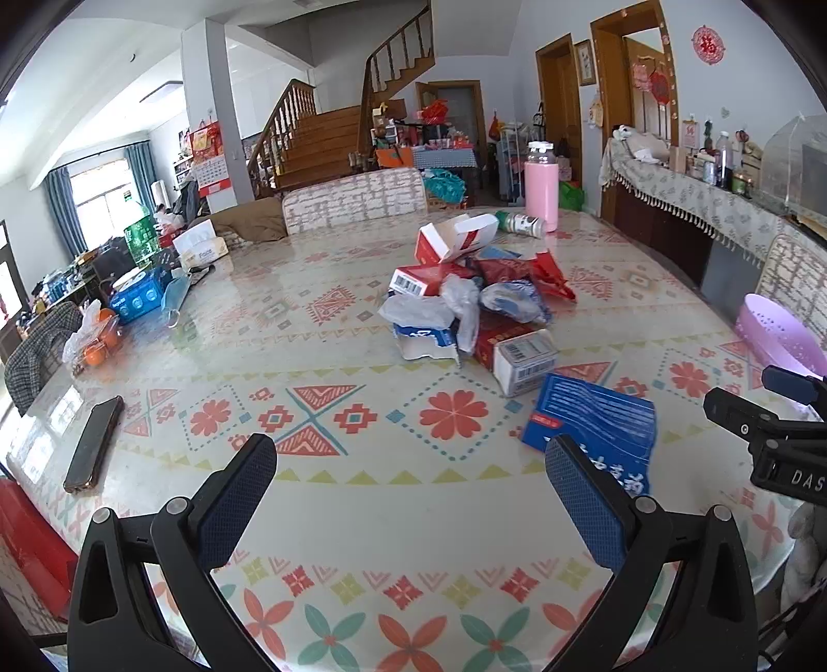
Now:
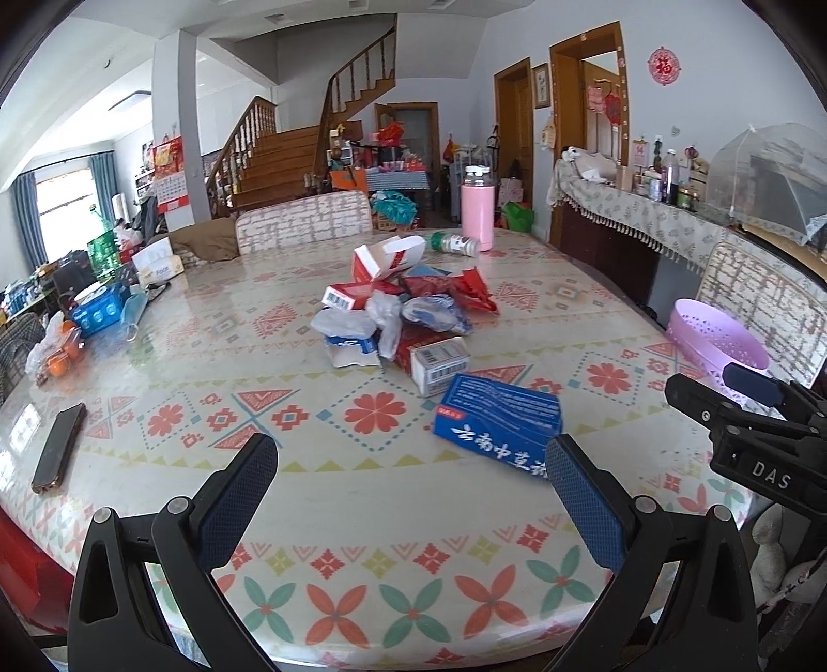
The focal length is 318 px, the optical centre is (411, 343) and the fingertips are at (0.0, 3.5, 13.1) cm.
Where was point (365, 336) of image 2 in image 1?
[443, 327]
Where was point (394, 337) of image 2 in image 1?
[473, 327]
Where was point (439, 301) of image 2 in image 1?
[521, 288]
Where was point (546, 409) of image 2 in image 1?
[641, 417]
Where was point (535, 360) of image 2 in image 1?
[618, 356]
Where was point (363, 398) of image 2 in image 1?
[439, 396]
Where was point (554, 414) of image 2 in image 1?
[649, 422]
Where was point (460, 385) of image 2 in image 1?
[554, 388]
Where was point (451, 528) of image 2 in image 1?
[540, 549]
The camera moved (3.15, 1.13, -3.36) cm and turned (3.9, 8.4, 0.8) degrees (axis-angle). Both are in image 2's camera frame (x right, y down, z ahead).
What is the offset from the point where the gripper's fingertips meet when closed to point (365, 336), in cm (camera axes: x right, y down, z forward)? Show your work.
In image 1: (443, 327)
Lens distortion: small
Without the rotation = (443, 327) rotated by (-3.9, -8.4, -0.8) degrees = (396, 349)
Parallax in x = 396 - 365 = 31 px
Pixels from centre = 396 - 411 = -15 px
Depth = (focal length * move right - pixels from centre * move ahead) / parallax = (318 * 3.15 - (-15) * (-3.36)) / 31 = (1001.7 - 50.4) / 31 = 951.3 / 31 = 30.7 cm
Right of the camera = (x - centre x) * depth / focal length = (365 - 411) * 30.7 / 318 = -4.4 cm
Down from the camera = (y - centre y) * depth / focal length = (336 - 343) * 30.7 / 318 = -0.7 cm
Offset = (right, down, depth) - fingertips = (-4.4, -0.7, 30.7) - (0.0, 3.5, 13.1) = (-4.4, -4.2, 17.6) cm
Between the fingers? no
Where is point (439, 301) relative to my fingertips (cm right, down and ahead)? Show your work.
In image 1: (521, 288)
Lens distortion: too large to triangulate
Depth by eye ≈ 34.8 cm
Right of the camera = (x - centre x) * depth / focal length = (439 - 411) * 34.8 / 318 = 3.1 cm
Down from the camera = (y - centre y) * depth / focal length = (301 - 343) * 34.8 / 318 = -4.6 cm
Offset = (right, down, depth) - fingertips = (3.1, -4.6, 34.8) - (0.0, 3.5, 13.1) = (3.1, -8.1, 21.7) cm
Between the fingers? no
